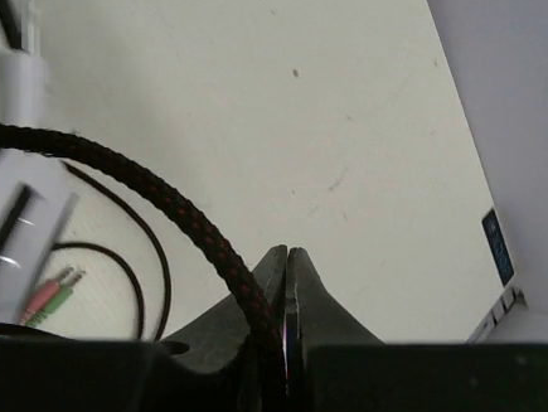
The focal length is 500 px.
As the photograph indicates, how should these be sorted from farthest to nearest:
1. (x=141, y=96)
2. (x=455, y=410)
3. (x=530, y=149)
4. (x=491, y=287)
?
(x=491, y=287), (x=530, y=149), (x=141, y=96), (x=455, y=410)

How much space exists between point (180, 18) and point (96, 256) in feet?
0.627

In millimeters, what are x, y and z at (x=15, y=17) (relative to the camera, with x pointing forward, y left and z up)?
(326, 166, 121)

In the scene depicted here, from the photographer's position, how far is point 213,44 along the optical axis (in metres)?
0.403

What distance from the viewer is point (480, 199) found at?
1.998 ft

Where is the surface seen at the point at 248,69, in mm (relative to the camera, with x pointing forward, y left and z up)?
(421, 21, 115)

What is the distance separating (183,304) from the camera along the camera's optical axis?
39.1 centimetres

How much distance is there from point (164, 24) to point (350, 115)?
7.75 inches

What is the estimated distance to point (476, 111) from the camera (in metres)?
0.581

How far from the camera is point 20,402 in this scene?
3.3 cm

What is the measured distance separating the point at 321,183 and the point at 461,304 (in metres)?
0.264

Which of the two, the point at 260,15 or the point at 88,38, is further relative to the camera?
the point at 260,15

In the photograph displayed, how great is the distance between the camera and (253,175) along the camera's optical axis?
1.395 ft

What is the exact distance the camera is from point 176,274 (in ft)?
1.272

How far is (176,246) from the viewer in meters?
0.388

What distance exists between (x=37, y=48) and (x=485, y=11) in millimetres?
434

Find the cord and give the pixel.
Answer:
(142, 184)

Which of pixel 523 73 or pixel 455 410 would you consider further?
pixel 523 73
